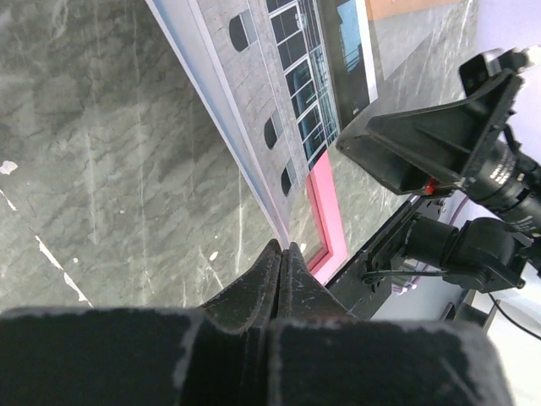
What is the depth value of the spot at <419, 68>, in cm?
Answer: 42.7
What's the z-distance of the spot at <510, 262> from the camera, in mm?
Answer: 397
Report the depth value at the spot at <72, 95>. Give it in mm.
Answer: 193
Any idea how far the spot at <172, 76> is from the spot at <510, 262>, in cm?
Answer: 40.4
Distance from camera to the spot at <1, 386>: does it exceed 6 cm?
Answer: No
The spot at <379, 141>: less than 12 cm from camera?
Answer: No
